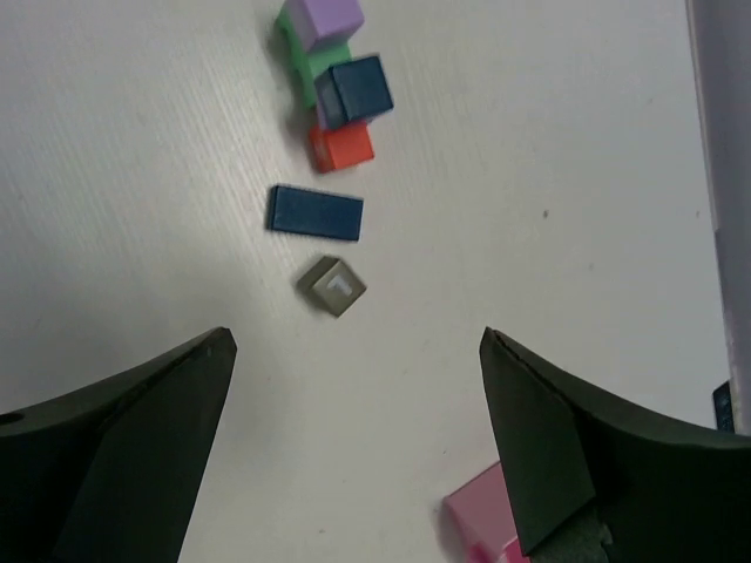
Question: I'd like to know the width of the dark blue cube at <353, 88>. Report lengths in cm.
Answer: 4.0 centimetres

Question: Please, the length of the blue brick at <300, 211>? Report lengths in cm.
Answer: I'd say 6.0 centimetres.

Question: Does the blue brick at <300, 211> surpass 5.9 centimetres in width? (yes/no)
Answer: No.

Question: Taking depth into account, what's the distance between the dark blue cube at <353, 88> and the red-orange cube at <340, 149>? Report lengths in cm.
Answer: Just about 5.1 centimetres.

